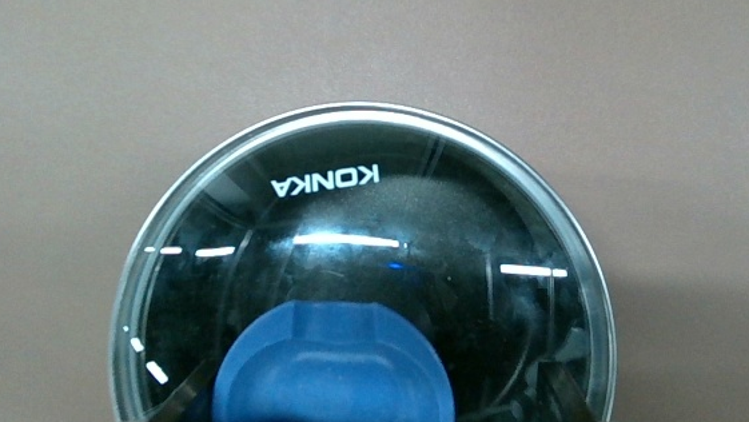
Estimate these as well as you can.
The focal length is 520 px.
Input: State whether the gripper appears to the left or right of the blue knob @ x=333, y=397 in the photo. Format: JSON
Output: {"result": "right"}
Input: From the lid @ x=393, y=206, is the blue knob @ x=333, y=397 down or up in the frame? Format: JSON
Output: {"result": "down"}
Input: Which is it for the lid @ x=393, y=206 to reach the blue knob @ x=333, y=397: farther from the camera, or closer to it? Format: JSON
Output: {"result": "closer"}
